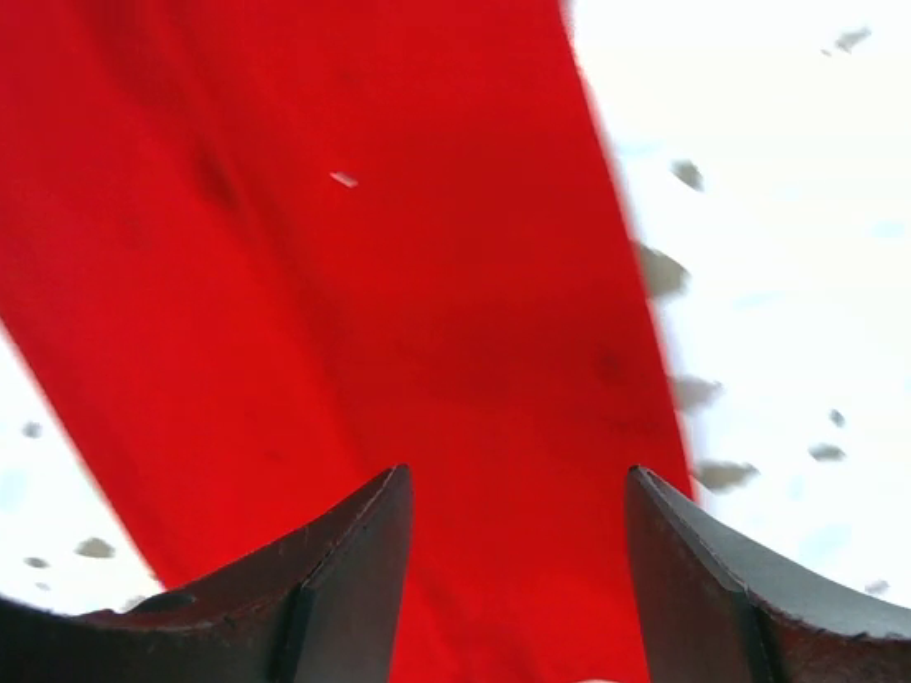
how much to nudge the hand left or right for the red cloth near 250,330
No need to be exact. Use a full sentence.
Seen from the wrist camera, the red cloth near 250,330 is offset from the fingertips by 3 inches to the left.

